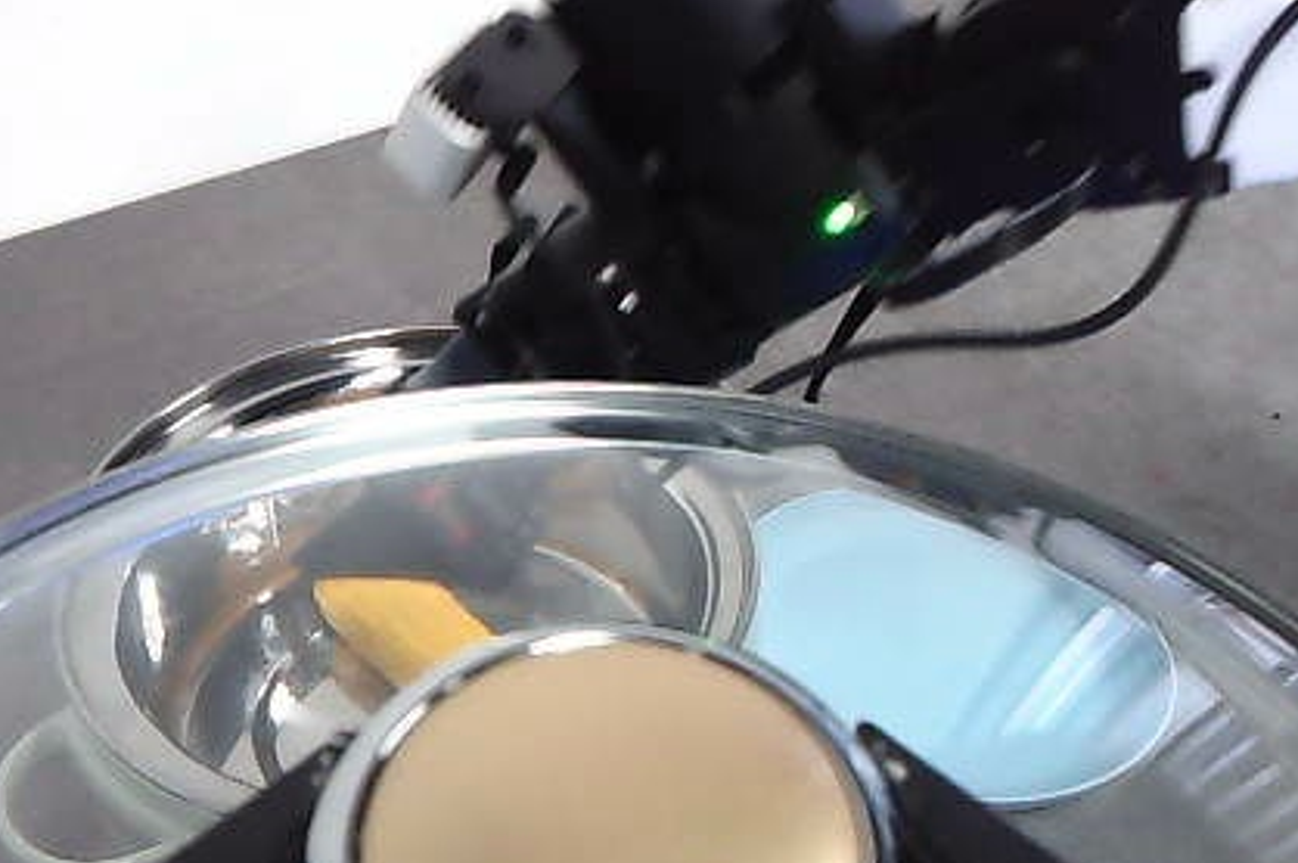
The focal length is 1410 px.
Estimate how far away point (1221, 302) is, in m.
0.813
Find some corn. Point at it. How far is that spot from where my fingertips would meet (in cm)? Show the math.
Where the fingertips would meet: pixel (606, 773), depth: about 13.3 cm
Corn: pixel (402, 628), depth: about 19.5 cm
Forward = object depth - fingertip depth = 19.5 - 13.3 = 6.2 cm
Right of the fingertips: about -2.8 cm
Down from the fingertips: about -0.8 cm
Straight-line distance = sqrt(forward^2 + right^2 + down^2) = sqrt(6.2^2 + (-2.8)^2 + (-0.8)^2) = 6.8 cm
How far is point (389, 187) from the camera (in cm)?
90.0
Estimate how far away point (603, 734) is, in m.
0.104
